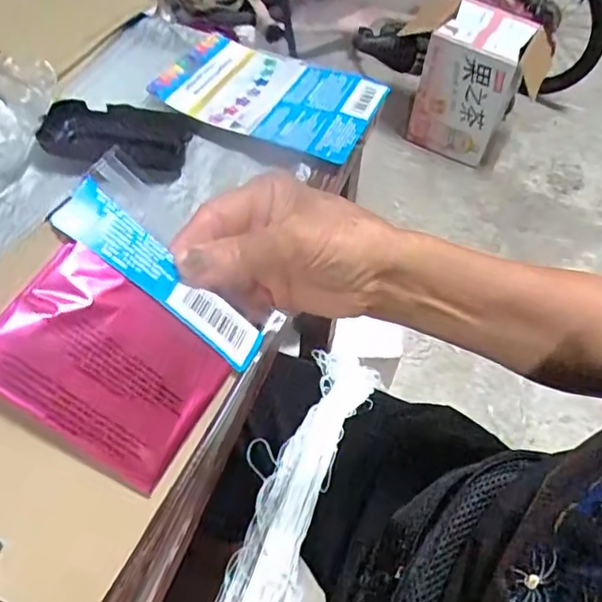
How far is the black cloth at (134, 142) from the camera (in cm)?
45.8
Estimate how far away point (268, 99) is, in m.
0.495
